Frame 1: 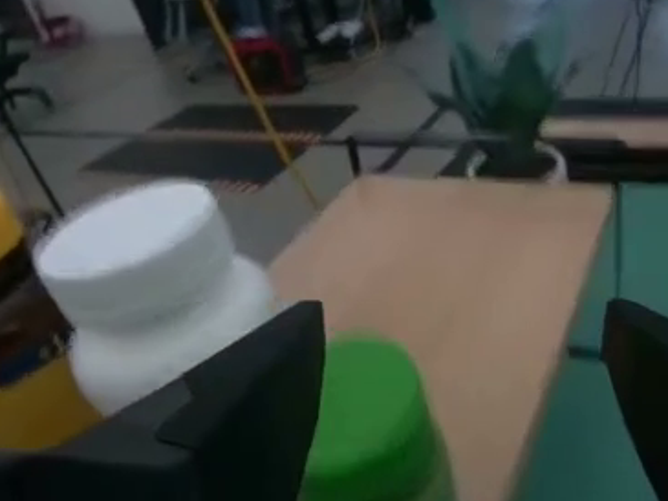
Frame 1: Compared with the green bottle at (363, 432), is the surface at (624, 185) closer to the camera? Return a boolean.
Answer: false
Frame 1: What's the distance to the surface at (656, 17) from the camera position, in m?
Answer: Close to 3.57 m.
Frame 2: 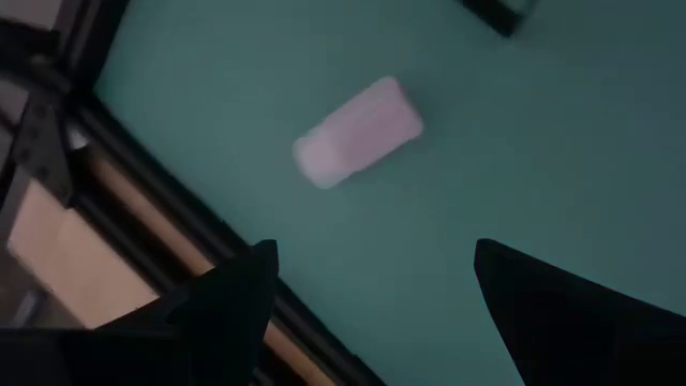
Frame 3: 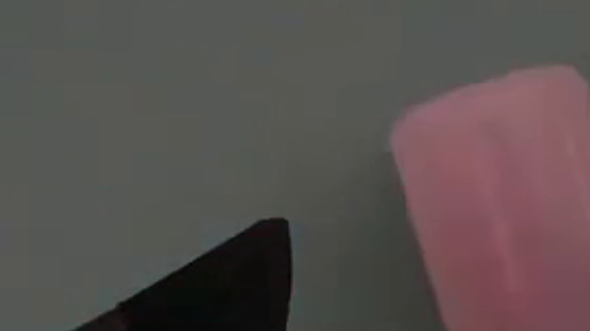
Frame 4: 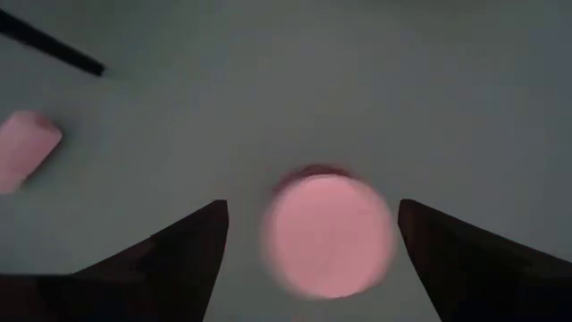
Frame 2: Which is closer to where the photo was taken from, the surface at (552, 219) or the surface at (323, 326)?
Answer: The surface at (552, 219) sits closer.
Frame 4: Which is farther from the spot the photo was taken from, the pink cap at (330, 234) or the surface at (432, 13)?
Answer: The surface at (432, 13) is further away.
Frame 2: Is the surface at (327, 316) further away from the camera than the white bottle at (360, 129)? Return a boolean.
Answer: true
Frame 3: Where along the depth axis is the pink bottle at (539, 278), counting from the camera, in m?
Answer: It's about 0.09 m away.
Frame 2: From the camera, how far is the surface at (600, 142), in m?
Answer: The camera is 0.16 m from the surface at (600, 142).
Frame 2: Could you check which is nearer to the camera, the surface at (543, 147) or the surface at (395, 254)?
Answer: The surface at (543, 147).
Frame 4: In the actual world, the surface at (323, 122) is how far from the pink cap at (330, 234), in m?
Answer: Roughly 0.12 m in a straight line.
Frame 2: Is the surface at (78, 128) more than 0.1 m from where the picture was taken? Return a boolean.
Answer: true
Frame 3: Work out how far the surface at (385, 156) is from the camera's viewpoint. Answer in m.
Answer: I'd say 0.13 m.
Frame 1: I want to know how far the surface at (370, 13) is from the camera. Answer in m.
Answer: Depth: 4.45 m.
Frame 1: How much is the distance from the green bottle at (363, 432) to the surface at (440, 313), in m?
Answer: roughly 0.18 m
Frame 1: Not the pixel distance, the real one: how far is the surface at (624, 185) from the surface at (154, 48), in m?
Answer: Looks like 5.49 m.
